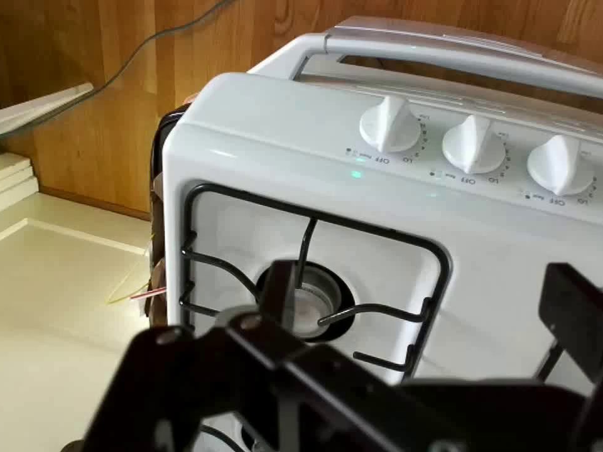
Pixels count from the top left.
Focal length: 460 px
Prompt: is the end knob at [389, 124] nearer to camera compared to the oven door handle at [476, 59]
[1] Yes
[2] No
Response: 1

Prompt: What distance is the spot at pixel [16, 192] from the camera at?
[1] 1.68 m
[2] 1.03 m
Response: 1

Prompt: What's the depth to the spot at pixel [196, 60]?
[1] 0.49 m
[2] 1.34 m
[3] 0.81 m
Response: 2

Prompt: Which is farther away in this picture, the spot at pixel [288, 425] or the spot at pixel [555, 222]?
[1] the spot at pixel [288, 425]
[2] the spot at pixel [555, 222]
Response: 2

